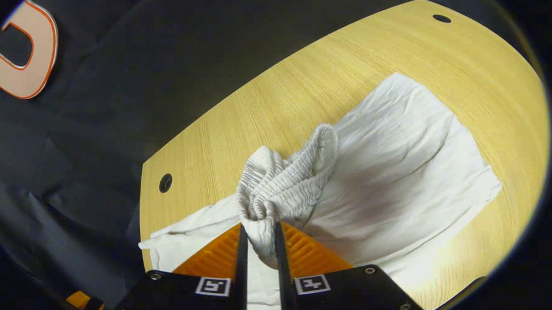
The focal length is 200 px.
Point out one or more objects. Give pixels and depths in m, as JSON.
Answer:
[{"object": "wooden bench", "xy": [302, 81], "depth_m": 0.377}, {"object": "white trousers", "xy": [400, 161], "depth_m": 0.195}]

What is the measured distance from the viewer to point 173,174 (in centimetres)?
46.9

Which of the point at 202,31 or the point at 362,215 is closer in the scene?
the point at 362,215

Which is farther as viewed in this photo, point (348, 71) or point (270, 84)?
point (270, 84)

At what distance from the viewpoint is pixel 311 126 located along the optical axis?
325mm

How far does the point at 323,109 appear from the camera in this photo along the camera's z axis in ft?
1.069

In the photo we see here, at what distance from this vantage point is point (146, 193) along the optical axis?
512 millimetres

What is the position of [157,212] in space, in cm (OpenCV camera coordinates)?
(-31.8, 18.9, 44.7)

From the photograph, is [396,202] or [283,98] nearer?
[396,202]

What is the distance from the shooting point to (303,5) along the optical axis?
0.287 metres

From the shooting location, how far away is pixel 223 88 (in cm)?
43.9

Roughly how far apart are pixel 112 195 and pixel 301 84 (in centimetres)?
74.3

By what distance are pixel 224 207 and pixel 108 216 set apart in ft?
2.209

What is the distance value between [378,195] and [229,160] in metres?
0.289

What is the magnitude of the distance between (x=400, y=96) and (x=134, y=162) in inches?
27.26

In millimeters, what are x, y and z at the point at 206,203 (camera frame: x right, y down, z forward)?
(-138, 115, 371)

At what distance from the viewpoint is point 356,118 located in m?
0.255

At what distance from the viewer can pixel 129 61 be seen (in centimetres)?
25.5
